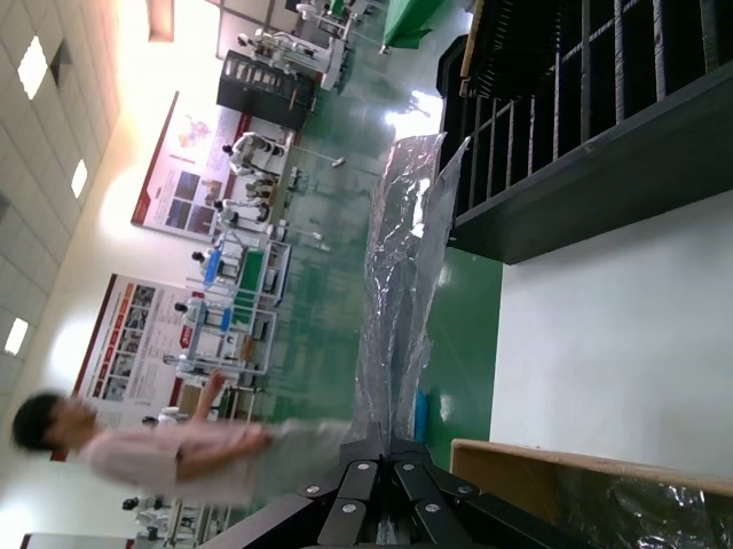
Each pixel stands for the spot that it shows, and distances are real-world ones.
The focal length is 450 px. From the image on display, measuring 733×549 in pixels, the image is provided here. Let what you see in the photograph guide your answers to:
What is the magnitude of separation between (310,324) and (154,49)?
6.522m

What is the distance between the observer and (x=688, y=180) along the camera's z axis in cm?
40.9

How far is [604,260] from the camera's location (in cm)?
52.9

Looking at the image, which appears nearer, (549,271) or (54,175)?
(549,271)

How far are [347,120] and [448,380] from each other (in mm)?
4167

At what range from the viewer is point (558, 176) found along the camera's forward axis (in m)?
0.432

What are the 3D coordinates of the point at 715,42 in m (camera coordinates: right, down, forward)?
(0.261, -0.171, 0.331)

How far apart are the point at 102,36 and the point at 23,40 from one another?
1.893 metres

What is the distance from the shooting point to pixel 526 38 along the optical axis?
49.8 cm

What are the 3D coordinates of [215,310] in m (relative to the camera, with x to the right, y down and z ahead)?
(-2.256, 0.584, 6.865)

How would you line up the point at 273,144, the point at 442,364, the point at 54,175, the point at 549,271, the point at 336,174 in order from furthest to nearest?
the point at 54,175 → the point at 336,174 → the point at 273,144 → the point at 442,364 → the point at 549,271

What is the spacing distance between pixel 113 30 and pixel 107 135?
164.7 centimetres

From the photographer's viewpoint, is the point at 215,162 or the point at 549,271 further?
the point at 215,162

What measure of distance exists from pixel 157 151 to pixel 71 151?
1.545 meters

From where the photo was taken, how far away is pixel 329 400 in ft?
12.581

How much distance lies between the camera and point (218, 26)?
311.22 inches

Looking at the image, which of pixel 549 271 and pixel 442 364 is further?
pixel 442 364

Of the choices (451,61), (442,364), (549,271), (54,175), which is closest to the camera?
(549,271)

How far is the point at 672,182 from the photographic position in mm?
416

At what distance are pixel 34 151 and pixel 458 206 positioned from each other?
6.721 meters

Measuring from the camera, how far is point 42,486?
635.2 centimetres

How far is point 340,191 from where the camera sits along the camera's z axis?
515.1cm

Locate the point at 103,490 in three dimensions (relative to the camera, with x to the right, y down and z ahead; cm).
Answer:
(-386.2, 324.1, 660.5)
